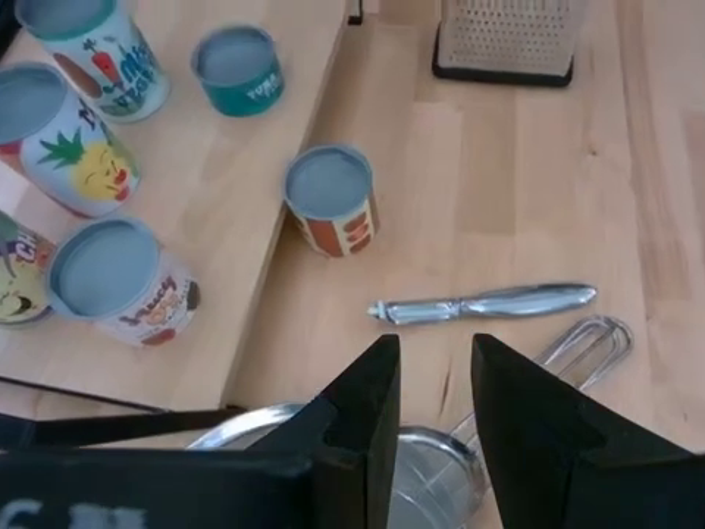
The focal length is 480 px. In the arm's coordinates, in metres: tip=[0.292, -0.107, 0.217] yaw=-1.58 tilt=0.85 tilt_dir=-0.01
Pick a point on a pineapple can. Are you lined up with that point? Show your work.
Pineapple can: at (24, 115)
Where the gripper would land if it went straight down: (405, 465)
Offset right in the image ≈ -0.236 m
Offset up in the image ≈ 0.185 m
Image right, in the arm's axes = (cos(yaw), sin(yaw)) = (cos(-1.58), sin(-1.58)) = (-0.009, -1.000)
Image up, in the arm's axes = (-sin(yaw), cos(yaw)) = (1.000, -0.009)
Move = offset right × image right + offset up × image up = -0.236 × (-0.009, -1.000) + 0.185 × (1.000, -0.009) = (0.187, 0.234) m
Target = tip + move = (0.292, -0.107) + (0.187, 0.234) = (0.479, 0.127) m
Length of the move = √(0.187² + 0.234²) = 0.300 m
Lined up (within 0.02 m)? 0.300 ≥ 0.02, so no
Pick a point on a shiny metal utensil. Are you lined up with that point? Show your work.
Shiny metal utensil: at (539, 300)
Where the gripper would land if it went straight down: (405, 465)
Offset right in the image ≈ 0.097 m
Offset up in the image ≈ 0.109 m
Image right, in the arm's axes = (cos(yaw), sin(yaw)) = (cos(-1.58), sin(-1.58)) = (-0.009, -1.000)
Image up, in the arm's axes = (-sin(yaw), cos(yaw)) = (1.000, -0.009)
Move = offset right × image right + offset up × image up = 0.097 × (-0.009, -1.000) + 0.109 × (1.000, -0.009) = (0.108, -0.098) m
Target = tip + move = (0.292, -0.107) + (0.108, -0.098) = (0.400, -0.205) m
Length of the move = √(0.108² + (-0.098)²) = 0.146 m
Lined up (within 0.02 m)? 0.146 ≥ 0.02, so no
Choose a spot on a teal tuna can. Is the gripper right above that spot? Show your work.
Teal tuna can: at (235, 65)
Where the gripper would land if it went straight down: (405, 465)
Offset right in the image ≈ -0.130 m
Offset up in the image ≈ 0.276 m
Image right, in the arm's axes = (cos(yaw), sin(yaw)) = (cos(-1.58), sin(-1.58)) = (-0.009, -1.000)
Image up, in the arm's axes = (-sin(yaw), cos(yaw)) = (1.000, -0.009)
Move = offset right × image right + offset up × image up = -0.130 × (-0.009, -1.000) + 0.276 × (1.000, -0.009) = (0.277, 0.128) m
Target = tip + move = (0.292, -0.107) + (0.277, 0.128) = (0.569, 0.021) m
Length of the move = √(0.277² + 0.128²) = 0.305 m
Lined up (within 0.02 m)? 0.305 ≥ 0.02, so no
